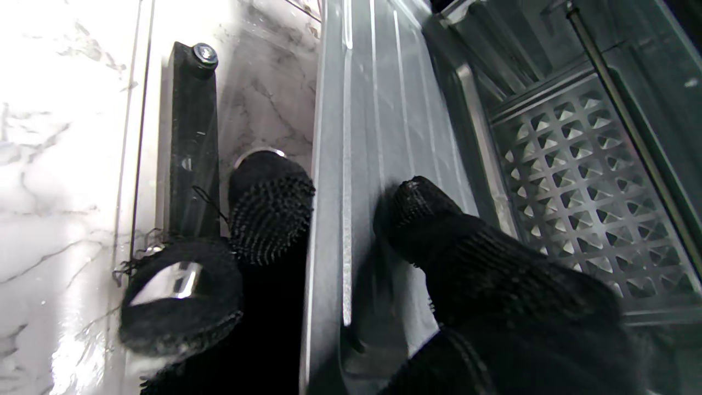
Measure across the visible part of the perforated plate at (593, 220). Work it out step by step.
Real size ≈ 21.3 cm
Opposite edges: (531, 96), (638, 312)
Apparent size = √((638 − 531)² + (312 − 96)²) = 241 px
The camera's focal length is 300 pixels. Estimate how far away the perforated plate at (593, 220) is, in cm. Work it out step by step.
Distance = focal length × real size / apparent size = 300 × 21.3 / 241 = 26.5 cm
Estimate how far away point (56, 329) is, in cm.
9.6
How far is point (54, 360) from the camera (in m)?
0.093
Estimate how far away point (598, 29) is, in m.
0.224
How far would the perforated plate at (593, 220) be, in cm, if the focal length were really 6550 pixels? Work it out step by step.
Distance = focal length × real size / apparent size = 6550 × 21.3 / 241 = 578.9 cm
